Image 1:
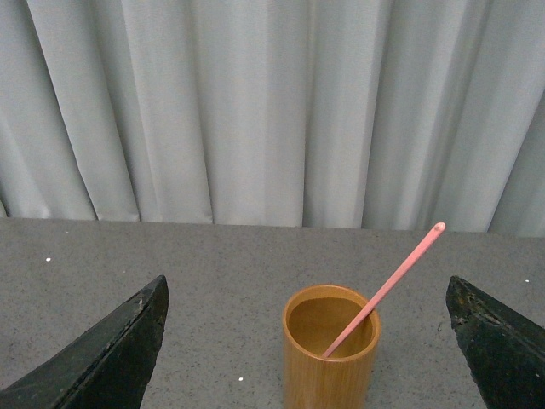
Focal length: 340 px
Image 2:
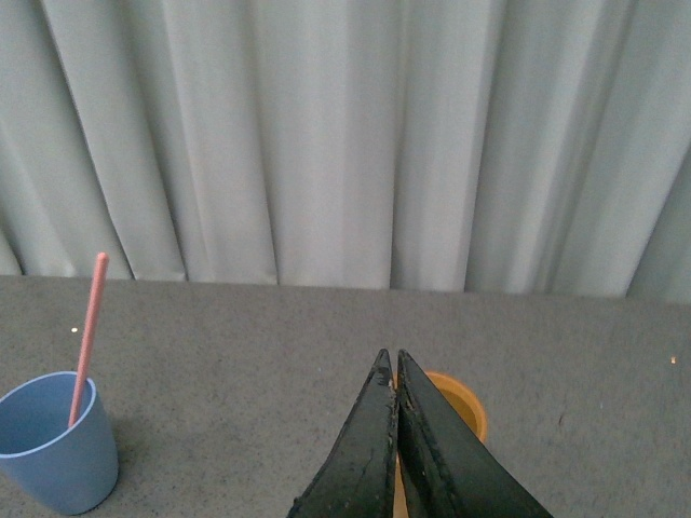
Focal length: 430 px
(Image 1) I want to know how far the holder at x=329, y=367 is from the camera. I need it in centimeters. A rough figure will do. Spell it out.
Twenty-six centimetres.
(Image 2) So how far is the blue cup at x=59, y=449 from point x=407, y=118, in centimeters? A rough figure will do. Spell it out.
Forty-nine centimetres.
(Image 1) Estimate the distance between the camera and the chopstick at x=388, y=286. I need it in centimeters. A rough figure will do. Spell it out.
Twenty-seven centimetres.
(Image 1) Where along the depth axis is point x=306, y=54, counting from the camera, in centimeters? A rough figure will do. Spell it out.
Fifty centimetres.
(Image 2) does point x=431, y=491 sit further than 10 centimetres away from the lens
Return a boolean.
False
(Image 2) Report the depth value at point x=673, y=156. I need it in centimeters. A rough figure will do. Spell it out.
Fifty-three centimetres.
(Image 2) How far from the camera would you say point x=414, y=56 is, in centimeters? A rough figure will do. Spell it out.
Fifty-one centimetres.
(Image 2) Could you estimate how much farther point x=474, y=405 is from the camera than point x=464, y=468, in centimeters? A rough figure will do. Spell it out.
Twenty-three centimetres.
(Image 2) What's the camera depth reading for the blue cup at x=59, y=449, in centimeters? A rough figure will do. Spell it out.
Thirty-one centimetres.
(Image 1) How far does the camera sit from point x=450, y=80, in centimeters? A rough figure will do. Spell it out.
Fifty-two centimetres.
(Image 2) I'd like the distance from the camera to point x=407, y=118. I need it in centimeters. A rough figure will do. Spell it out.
Fifty-five centimetres.
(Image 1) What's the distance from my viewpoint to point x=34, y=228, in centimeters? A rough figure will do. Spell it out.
Sixty-three centimetres.
